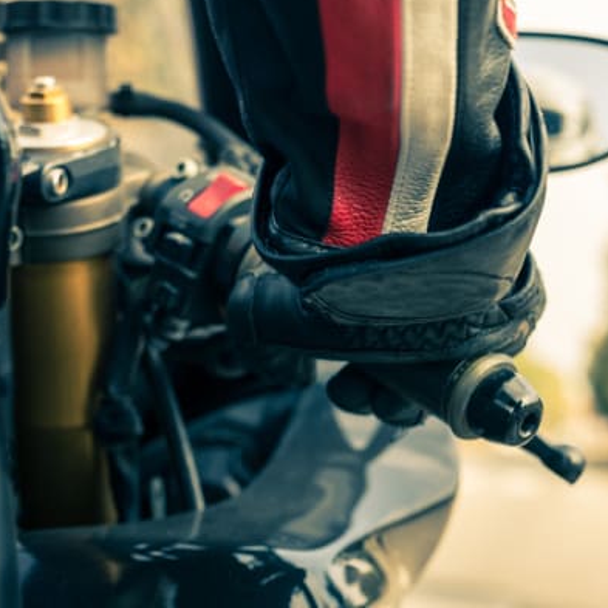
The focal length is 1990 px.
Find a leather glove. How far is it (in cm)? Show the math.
Location: (406, 282)
Edges: (243, 350), (542, 204)
Size in pixels = √((542 − 243)² + (350 − 204)²) = 333 px
Physical size ≈ 13.0 cm
Depth = focal length × physical size ÷ size in pixels = 1990 × 13.0 ÷ 333 = 77.7 cm
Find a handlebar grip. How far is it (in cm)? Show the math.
Location: (481, 406)
Edges: (361, 365), (584, 454)
Size in pixels = √((584 − 361)² + (454 − 365)²) = 240 px
Physical size ≈ 10.0 cm
Depth = focal length × physical size ÷ size in pixels = 1990 × 10.0 ÷ 240 = 82.9 cm
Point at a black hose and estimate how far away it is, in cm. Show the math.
Location: (175, 433)
Edges: (150, 344), (197, 511)
Size in pixels = √((197 − 150)² + (511 − 344)²) = 173 px
Physical size ≈ 8.8 cm
Depth = focal length × physical size ÷ size in pixels = 1990 × 8.8 ÷ 173 = 101.2 cm
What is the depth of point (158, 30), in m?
1.177
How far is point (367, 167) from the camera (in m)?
0.740
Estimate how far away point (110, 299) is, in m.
1.001
